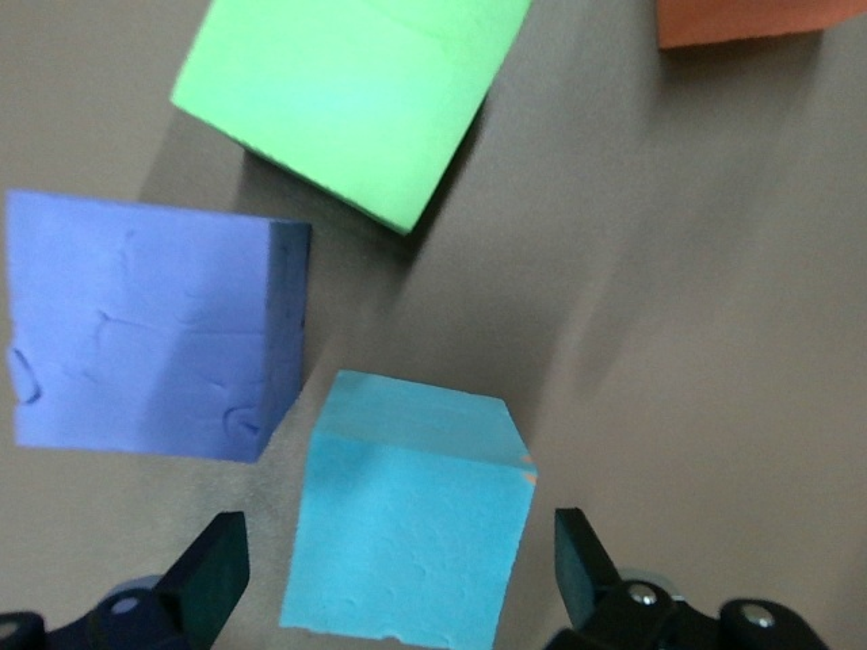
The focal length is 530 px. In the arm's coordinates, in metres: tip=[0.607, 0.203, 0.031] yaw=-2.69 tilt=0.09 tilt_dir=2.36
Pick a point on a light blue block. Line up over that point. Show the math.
Light blue block: at (407, 528)
Spot straight below the gripper: (402, 518)
Error right in the image ~ 0.002 m
Error up in the image ~ 0.010 m
Image right, in the arm's axes = (cos(yaw), sin(yaw)) = (cos(-2.69), sin(-2.69)) = (-0.900, -0.436)
Image up, in the arm's axes = (-sin(yaw), cos(yaw)) = (0.436, -0.900)
Move = error right * image right + error up * image up = 0.002 * (-0.900, -0.436) + 0.010 * (0.436, -0.900) = (0.003, -0.010) m
Target = tip + move = (0.607, 0.203) + (0.003, -0.010) = (0.610, 0.193) m
Distance to move = sqrt(0.003**2 + (-0.010)**2) = 0.010 m
Lined up already (within 0.02 m)? 0.010 < 0.02, so yes
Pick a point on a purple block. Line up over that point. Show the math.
Purple block: at (149, 332)
Spot straight below the gripper: (402, 518)
Error right in the image ~ -0.058 m
Error up in the image ~ 0.066 m
Image right, in the arm's axes = (cos(yaw), sin(yaw)) = (cos(-2.69), sin(-2.69)) = (-0.900, -0.436)
Image up, in the arm's axes = (-sin(yaw), cos(yaw)) = (0.436, -0.900)
Move = error right * image right + error up * image up = -0.058 * (-0.900, -0.436) + 0.066 * (0.436, -0.900) = (0.081, -0.034) m
Target = tip + move = (0.607, 0.203) + (0.081, -0.034) = (0.688, 0.169) m
Distance to move = sqrt(0.081**2 + (-0.034)**2) = 0.088 m
Lined up already (within 0.02 m)? 0.088 >= 0.02, so no
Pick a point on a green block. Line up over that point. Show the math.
Green block: at (346, 102)
Spot straight below the gripper: (402, 518)
Error right in the image ~ -0.009 m
Error up in the image ~ 0.117 m
Image right, in the arm's axes = (cos(yaw), sin(yaw)) = (cos(-2.69), sin(-2.69)) = (-0.900, -0.436)
Image up, in the arm's axes = (-sin(yaw), cos(yaw)) = (0.436, -0.900)
Move = error right * image right + error up * image up = -0.009 * (-0.900, -0.436) + 0.117 * (0.436, -0.900) = (0.059, -0.101) m
Target = tip + move = (0.607, 0.203) + (0.059, -0.101) = (0.666, 0.102) m
Distance to move = sqrt(0.059**2 + (-0.101)**2) = 0.117 m
Lined up already (within 0.02 m)? 0.117 >= 0.02, so no
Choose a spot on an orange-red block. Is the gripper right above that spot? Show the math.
Orange-red block: at (745, 20)
Spot straight below the gripper: (402, 518)
Error right in the image ~ 0.104 m
Error up in the image ~ 0.148 m
Image right, in the arm's axes = (cos(yaw), sin(yaw)) = (cos(-2.69), sin(-2.69)) = (-0.900, -0.436)
Image up, in the arm's axes = (-sin(yaw), cos(yaw)) = (0.436, -0.900)
Move = error right * image right + error up * image up = 0.104 * (-0.900, -0.436) + 0.148 * (0.436, -0.900) = (-0.029, -0.179) m
Target = tip + move = (0.607, 0.203) + (-0.029, -0.179) = (0.578, 0.024) m
Distance to move = sqrt((-0.029)**2 + (-0.179)**2) = 0.181 m
Lined up (within 0.02 m)? 0.181 >= 0.02, so no
